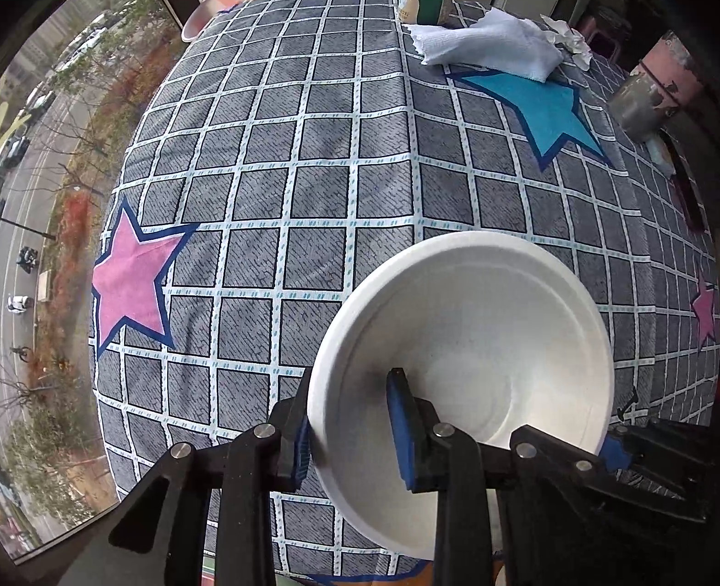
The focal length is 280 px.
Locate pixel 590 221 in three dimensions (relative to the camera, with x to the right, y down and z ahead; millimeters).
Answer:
(201, -65, 181)

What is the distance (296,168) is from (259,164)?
0.105ft

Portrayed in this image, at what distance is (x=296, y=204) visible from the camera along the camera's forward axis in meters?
0.191

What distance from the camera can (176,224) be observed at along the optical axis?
0.628 ft

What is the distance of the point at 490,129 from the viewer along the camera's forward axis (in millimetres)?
198

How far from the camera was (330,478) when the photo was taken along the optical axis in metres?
0.088

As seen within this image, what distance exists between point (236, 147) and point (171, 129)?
97 millimetres

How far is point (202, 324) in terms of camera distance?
18.1cm

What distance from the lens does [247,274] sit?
18.5cm

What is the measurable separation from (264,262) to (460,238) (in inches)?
5.31

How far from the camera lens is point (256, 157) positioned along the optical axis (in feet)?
0.654

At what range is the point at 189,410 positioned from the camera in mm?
171

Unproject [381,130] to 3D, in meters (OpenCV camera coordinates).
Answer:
(0.017, -0.127, 0.196)

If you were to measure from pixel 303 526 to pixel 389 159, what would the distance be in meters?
0.287

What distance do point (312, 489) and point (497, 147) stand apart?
0.304 meters

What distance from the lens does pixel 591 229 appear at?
0.180 m

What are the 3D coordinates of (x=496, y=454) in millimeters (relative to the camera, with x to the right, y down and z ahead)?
(38, 44, 62)

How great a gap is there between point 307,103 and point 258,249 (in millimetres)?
139
